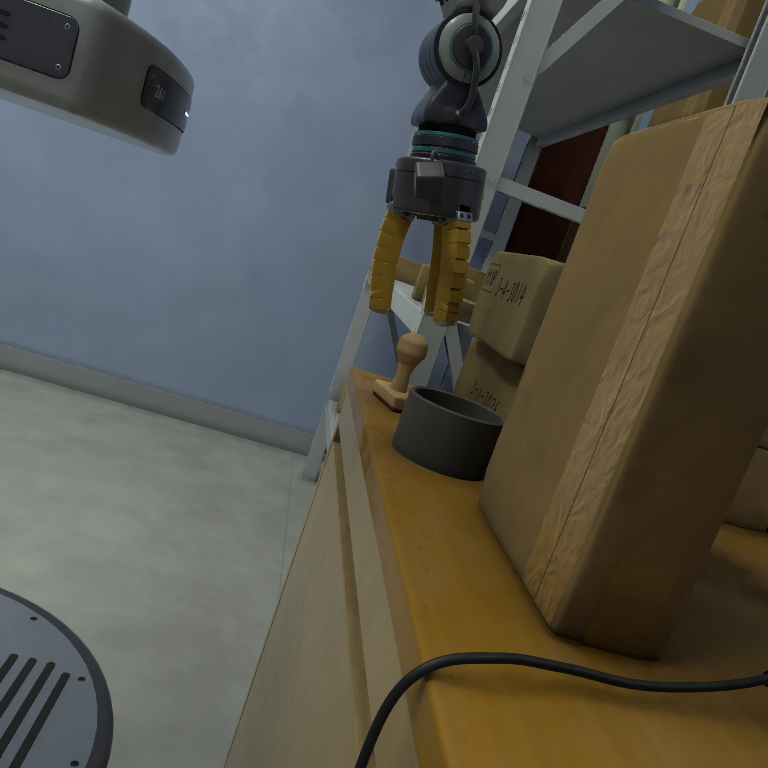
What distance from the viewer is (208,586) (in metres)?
1.586

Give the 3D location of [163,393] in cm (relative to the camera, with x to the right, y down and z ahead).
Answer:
(-82.4, 3.6, 258.7)

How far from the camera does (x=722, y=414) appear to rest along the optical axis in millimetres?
312

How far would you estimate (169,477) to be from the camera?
2.088m

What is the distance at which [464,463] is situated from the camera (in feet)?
1.755

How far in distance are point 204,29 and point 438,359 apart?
1411mm

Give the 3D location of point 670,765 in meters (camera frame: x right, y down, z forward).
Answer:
(0.109, 0.145, 0.263)

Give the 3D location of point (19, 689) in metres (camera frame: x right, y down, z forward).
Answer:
(-0.416, 0.349, 0.790)

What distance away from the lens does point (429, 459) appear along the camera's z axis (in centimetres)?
53.5

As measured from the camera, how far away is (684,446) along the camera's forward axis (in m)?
0.314

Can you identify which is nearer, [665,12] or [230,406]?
[665,12]

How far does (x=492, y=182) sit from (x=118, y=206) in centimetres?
175.3

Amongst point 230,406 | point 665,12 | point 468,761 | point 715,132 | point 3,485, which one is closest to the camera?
point 468,761

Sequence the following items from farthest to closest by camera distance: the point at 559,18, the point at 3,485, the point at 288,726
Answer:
the point at 3,485
the point at 559,18
the point at 288,726

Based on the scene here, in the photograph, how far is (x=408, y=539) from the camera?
390 millimetres

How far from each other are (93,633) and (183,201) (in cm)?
161.1

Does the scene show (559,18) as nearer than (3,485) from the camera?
Yes

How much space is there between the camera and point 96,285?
2488 mm

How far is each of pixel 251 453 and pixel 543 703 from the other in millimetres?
2315

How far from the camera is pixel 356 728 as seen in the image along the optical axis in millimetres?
363

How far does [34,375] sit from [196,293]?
0.663 meters

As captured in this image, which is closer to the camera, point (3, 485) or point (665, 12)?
point (665, 12)

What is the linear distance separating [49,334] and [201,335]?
54.0cm
